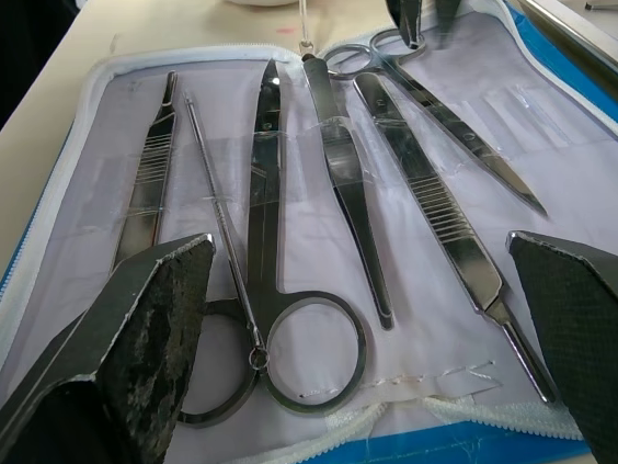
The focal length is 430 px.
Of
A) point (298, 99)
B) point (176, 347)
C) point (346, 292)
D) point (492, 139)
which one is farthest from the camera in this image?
point (298, 99)

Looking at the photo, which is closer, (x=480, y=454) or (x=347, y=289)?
(x=480, y=454)

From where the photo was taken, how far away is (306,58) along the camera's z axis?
7.17 inches

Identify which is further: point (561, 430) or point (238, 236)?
point (238, 236)

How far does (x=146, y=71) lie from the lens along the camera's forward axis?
0.192 metres

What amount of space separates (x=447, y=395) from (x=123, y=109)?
0.519 ft

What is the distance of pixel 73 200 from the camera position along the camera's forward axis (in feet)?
0.449

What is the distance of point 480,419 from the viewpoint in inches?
3.21

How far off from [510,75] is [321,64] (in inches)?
2.92

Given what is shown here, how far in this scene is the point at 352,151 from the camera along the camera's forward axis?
0.456ft

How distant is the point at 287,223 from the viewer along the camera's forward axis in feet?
0.394

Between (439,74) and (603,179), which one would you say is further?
(439,74)

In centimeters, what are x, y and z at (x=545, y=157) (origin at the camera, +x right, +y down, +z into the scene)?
(7.0, -2.2, 12.5)

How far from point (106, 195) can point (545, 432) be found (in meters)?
0.132

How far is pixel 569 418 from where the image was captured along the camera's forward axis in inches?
3.07

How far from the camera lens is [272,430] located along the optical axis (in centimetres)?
8.5

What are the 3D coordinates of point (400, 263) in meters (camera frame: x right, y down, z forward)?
(0.023, 0.008, 0.108)

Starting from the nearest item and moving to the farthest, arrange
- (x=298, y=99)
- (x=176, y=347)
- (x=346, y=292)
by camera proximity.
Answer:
(x=176, y=347) → (x=346, y=292) → (x=298, y=99)

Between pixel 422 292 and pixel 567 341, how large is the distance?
33mm

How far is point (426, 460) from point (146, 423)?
0.050m

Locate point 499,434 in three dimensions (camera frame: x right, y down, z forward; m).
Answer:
(0.035, 0.038, 0.080)

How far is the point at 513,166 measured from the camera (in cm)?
12.4

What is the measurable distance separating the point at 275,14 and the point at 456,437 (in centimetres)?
23.8
